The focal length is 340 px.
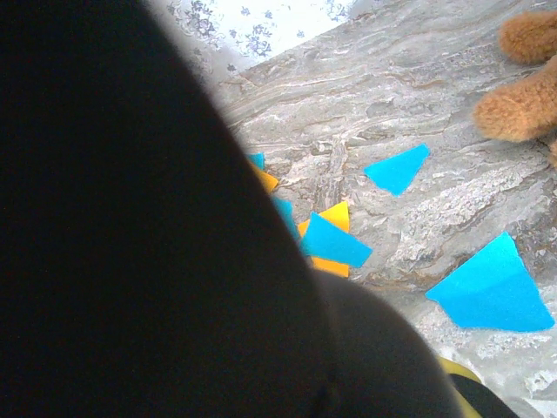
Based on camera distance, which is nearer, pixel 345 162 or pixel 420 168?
pixel 420 168

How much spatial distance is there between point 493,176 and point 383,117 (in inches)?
5.17

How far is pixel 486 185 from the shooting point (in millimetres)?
298

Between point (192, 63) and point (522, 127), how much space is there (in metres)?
0.434

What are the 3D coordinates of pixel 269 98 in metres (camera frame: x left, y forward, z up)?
(0.014, 0.475, 0.154)

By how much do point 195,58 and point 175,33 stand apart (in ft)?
0.145

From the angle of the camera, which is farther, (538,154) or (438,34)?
(438,34)

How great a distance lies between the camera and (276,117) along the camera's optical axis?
45.1cm

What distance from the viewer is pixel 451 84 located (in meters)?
0.366

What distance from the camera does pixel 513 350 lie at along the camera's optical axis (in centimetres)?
23.5

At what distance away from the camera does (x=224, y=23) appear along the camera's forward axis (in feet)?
1.539

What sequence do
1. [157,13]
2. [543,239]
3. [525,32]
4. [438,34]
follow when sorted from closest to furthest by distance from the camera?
1. [543,239]
2. [525,32]
3. [438,34]
4. [157,13]

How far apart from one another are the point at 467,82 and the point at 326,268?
25.0cm

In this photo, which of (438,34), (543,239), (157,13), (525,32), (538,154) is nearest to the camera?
(543,239)

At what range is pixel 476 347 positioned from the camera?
0.245m

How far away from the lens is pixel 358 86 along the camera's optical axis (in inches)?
16.50

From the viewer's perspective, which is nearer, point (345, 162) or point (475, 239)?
point (475, 239)

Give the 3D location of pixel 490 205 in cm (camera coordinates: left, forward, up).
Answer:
(-18.1, 28.9, 0.4)

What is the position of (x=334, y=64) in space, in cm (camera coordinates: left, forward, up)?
(-7.4, 45.7, 19.6)

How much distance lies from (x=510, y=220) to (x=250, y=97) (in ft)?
1.187

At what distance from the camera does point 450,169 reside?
1.046ft

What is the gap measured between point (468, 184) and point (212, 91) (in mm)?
398

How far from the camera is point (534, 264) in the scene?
0.837 ft
